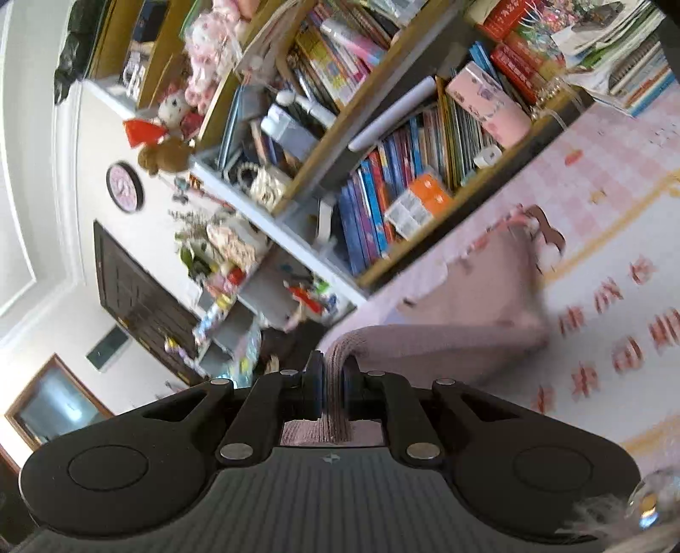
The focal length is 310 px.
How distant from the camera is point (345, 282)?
0.815m

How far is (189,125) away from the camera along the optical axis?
73.9 centimetres

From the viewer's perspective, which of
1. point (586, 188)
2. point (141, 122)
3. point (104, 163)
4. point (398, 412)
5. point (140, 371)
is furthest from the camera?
point (140, 371)

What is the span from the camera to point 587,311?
7.46 inches

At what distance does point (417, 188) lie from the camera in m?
0.627

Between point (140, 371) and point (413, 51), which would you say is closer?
point (413, 51)

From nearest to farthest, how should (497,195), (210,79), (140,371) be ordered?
(497,195), (210,79), (140,371)

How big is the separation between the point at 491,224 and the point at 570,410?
37.6 cm

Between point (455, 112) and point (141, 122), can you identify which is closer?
point (455, 112)

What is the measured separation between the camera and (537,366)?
20.8 centimetres

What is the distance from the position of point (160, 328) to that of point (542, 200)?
239.2 centimetres

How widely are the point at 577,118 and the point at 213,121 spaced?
81.6 cm

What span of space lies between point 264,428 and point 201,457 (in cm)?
1.6

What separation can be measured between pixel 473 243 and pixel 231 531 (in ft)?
1.689

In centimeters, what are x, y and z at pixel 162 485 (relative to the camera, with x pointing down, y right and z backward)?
(3.6, -3.0, -4.3)

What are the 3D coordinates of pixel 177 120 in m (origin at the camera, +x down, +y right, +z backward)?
(-0.449, -0.417, -0.728)

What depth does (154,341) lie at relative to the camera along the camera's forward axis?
233.1 centimetres

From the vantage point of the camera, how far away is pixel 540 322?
0.762 feet

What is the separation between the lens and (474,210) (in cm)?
61.2

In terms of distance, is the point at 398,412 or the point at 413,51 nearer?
the point at 398,412

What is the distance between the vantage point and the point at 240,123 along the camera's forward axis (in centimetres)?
68.7

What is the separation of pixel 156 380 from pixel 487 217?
2.842m

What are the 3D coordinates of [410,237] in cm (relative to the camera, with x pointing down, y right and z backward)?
(-10.2, 18.4, -69.6)
